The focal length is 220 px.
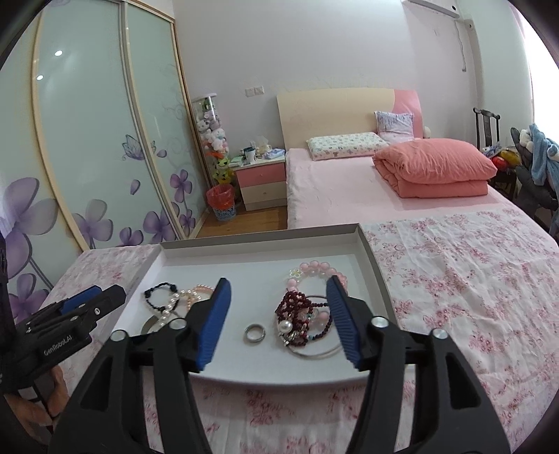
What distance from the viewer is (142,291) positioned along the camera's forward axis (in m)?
0.269

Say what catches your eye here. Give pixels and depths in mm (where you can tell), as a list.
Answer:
- ring (255,333)
- tray (370,264): 238 mm

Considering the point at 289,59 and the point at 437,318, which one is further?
the point at 289,59

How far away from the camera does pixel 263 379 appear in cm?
16.0

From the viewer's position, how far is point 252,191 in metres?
1.963

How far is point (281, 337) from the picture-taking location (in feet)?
0.627

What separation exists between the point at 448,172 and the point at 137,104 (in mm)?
1918

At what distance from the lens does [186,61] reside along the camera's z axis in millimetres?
1568

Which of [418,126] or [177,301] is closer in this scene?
[177,301]

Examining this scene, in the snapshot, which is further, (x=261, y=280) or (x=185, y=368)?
(x=261, y=280)

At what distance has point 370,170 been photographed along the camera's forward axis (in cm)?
132.6

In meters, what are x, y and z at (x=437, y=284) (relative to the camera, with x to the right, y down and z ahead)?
(0.195, 0.071, 0.206)

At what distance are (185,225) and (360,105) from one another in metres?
1.951

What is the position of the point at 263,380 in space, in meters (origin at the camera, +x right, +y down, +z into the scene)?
(-0.014, 0.140, 0.159)

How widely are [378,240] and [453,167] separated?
37.61 inches

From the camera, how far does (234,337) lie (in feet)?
0.672

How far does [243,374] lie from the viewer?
0.166 m

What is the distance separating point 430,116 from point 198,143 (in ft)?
8.499
